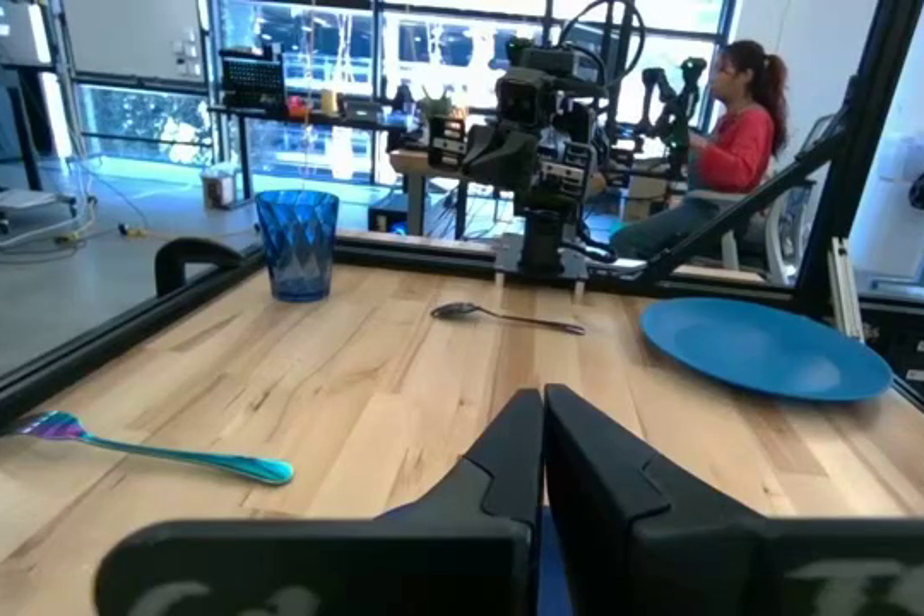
> quick one: wrist camera frame, up or down for the fingers to point at the fork at pixel (55, 426)
Down.
> Suppose you drive the end effector forward by 43 centimeters. Would you still come up short of the fork at pixel (55, 426)? True or false?
False.
> Please say whether the fork at pixel (55, 426) lies to the right of the robot's hand. True or false?
False.
